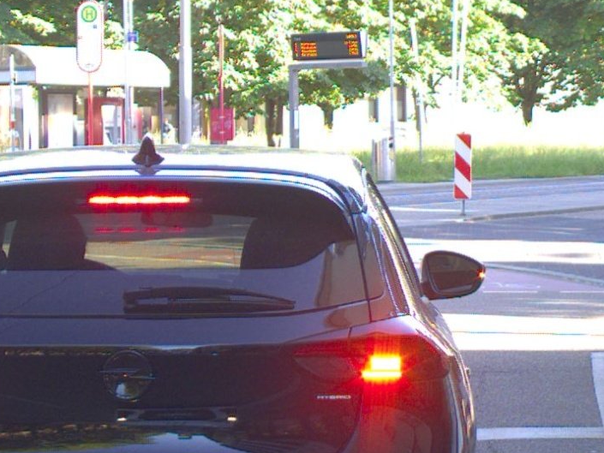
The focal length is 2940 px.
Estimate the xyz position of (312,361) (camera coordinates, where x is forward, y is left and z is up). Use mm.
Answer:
(6965, -24, -319)

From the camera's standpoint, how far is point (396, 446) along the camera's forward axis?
23.0ft

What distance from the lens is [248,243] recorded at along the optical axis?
7.31m

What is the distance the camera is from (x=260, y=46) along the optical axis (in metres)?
76.6

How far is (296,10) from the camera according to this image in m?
77.3

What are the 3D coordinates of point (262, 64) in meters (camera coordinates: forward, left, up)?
(76.65, 1.03, 4.20)

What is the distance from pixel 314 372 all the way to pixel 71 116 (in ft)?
182

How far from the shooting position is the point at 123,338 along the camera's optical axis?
7.00 metres

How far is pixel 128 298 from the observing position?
711 centimetres

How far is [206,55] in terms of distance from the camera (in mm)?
75692

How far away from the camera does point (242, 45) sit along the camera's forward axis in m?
76.2

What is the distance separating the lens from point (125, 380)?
23.1ft

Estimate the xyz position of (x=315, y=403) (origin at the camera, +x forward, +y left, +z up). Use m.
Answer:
(7.05, -0.03, -0.42)

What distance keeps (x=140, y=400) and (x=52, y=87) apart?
172 feet
